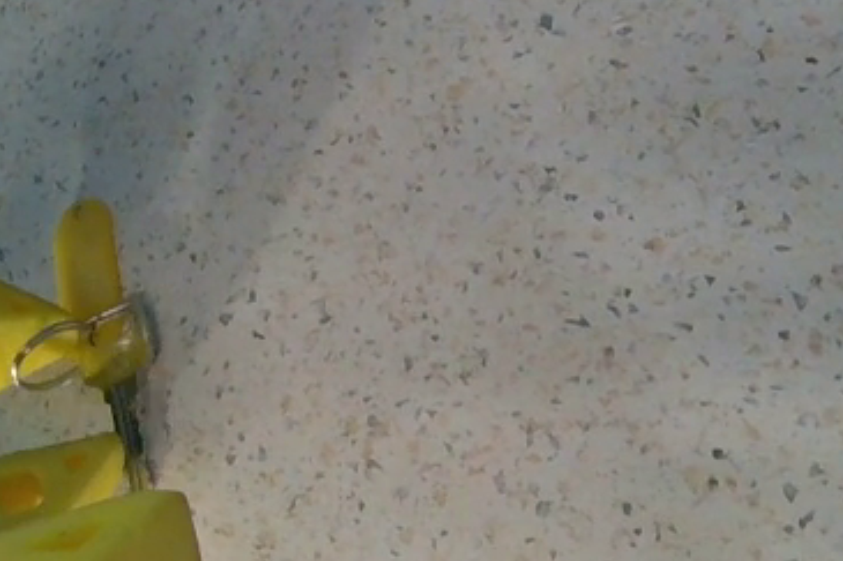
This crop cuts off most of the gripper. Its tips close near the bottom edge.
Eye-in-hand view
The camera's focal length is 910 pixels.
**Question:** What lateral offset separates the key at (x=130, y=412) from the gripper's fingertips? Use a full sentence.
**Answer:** Laterally, the key at (x=130, y=412) lies away from the gripper tips by 4.0 in to the left.

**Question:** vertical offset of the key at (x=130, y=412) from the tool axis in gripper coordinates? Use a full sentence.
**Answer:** In the gripper frame, the vertical correction needed to align with the key at (x=130, y=412) is 3.3 in down.

